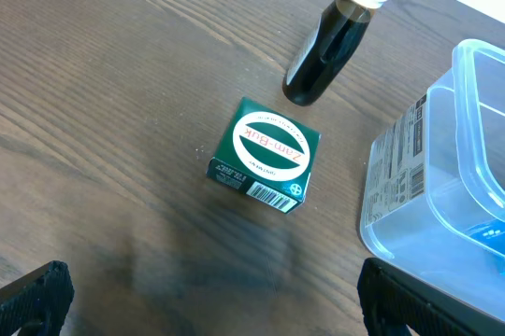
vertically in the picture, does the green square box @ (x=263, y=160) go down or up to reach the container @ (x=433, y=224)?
down
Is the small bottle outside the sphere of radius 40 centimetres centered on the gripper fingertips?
no
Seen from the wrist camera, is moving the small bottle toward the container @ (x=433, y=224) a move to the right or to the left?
right
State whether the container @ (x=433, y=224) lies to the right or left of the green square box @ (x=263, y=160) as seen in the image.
right
